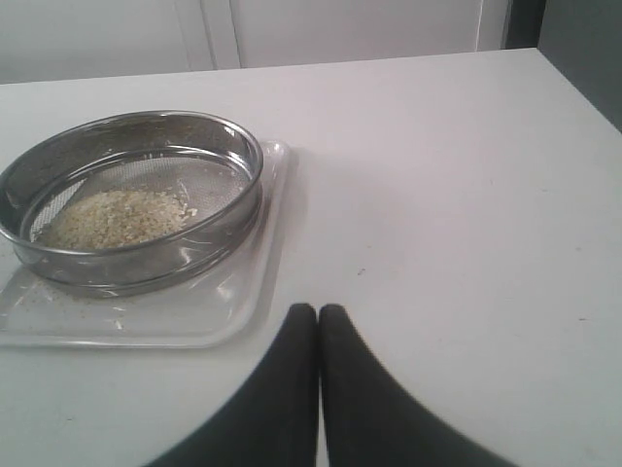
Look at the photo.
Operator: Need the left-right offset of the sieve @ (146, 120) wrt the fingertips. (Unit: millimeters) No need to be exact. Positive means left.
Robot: 153
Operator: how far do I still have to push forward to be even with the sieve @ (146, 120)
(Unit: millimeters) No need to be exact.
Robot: 360
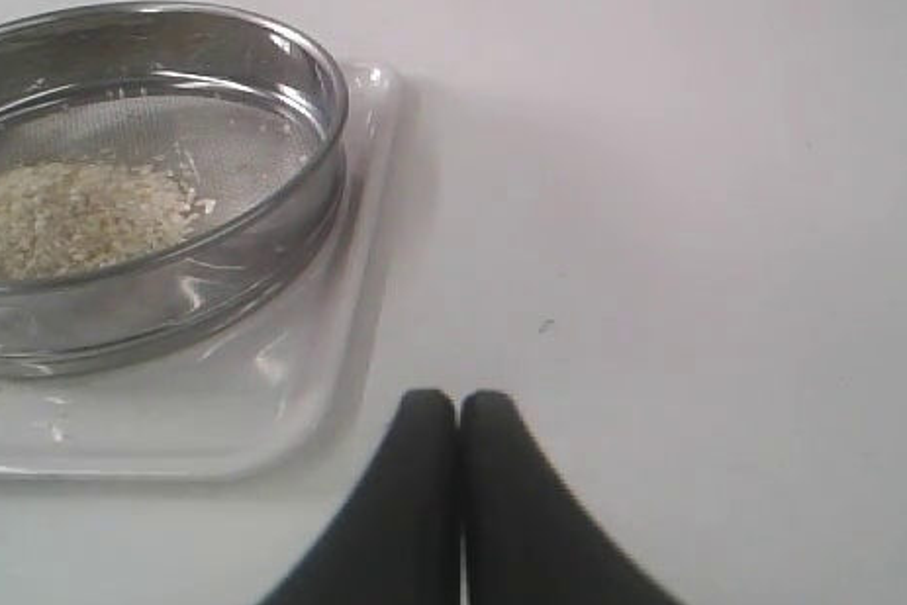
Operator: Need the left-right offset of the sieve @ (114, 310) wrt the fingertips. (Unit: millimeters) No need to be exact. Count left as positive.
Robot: 110
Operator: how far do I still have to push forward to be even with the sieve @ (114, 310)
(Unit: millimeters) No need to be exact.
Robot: 195
